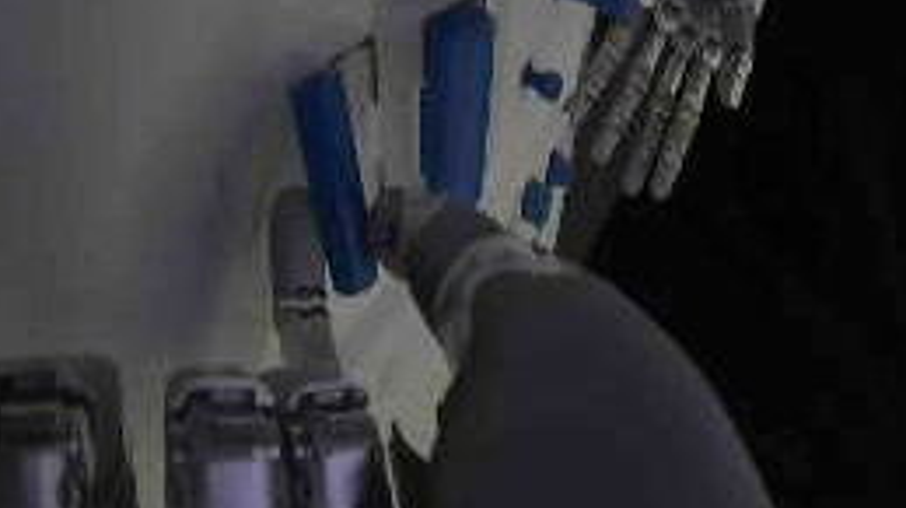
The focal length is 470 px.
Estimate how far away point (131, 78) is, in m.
0.096
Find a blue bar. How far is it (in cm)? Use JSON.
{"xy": [456, 40], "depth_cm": 14.8}
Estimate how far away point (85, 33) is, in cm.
8.3
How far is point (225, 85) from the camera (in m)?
0.118
